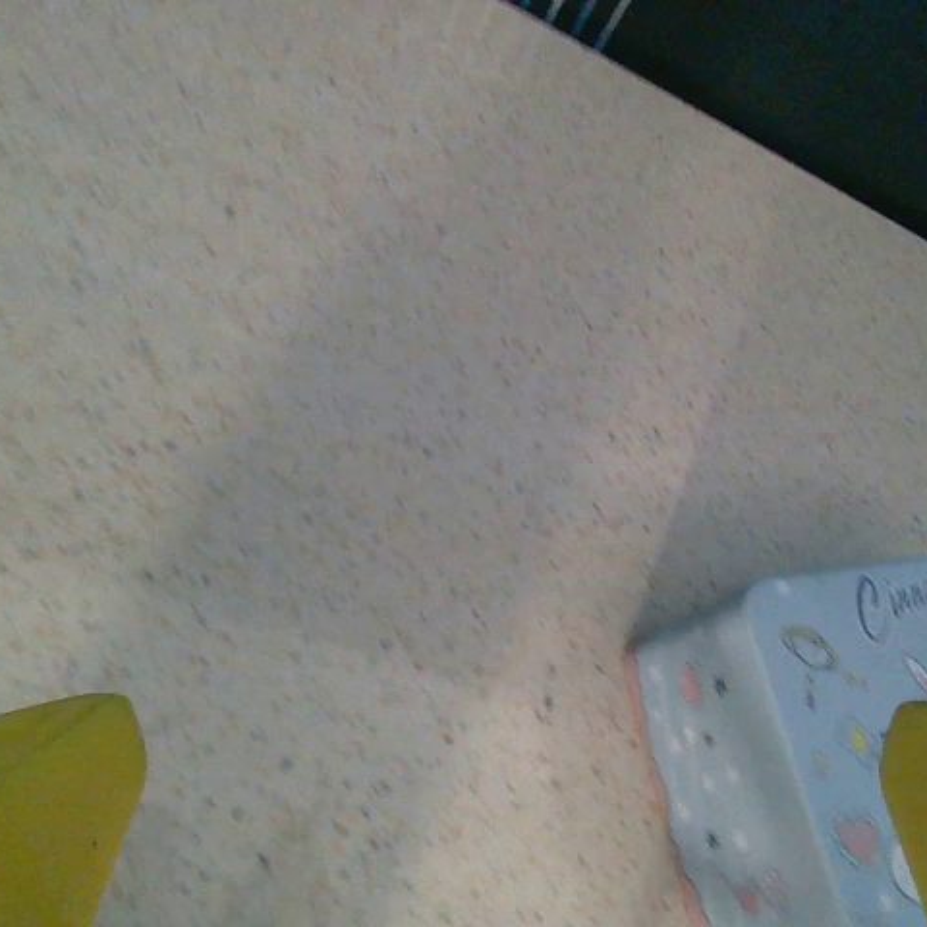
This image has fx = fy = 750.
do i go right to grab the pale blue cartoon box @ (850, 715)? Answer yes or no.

yes

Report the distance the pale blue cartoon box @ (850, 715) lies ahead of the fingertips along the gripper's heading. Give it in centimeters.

10.7 centimetres

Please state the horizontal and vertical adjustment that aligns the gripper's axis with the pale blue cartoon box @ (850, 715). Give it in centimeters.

10.7 centimetres to the right; 10.5 centimetres down

